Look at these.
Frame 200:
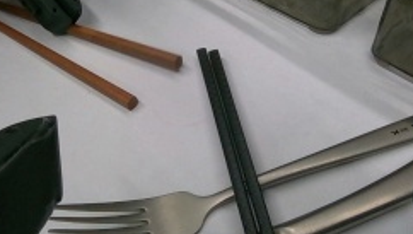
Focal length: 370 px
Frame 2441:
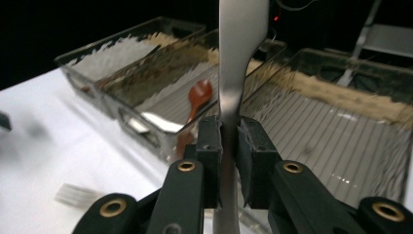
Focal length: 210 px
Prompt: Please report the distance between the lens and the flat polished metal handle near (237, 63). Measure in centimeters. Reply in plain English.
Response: I'd estimate 9.3 cm.

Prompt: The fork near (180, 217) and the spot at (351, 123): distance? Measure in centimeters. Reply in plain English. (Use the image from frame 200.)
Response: My estimate is 9.5 cm.

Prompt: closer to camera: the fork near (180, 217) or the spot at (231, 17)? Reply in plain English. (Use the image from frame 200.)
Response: The fork near (180, 217) is nearer the lens.

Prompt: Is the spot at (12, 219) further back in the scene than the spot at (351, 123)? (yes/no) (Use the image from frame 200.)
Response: No.

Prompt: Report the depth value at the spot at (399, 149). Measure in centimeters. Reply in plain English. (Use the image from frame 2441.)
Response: 21.0 cm.

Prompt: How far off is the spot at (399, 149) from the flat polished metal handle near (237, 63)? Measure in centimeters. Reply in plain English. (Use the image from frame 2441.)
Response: That's roughly 22.0 cm.

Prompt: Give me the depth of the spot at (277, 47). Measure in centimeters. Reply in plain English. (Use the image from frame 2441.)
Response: Somewhere near 36.2 cm.

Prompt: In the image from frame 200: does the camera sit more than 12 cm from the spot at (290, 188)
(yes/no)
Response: Yes.

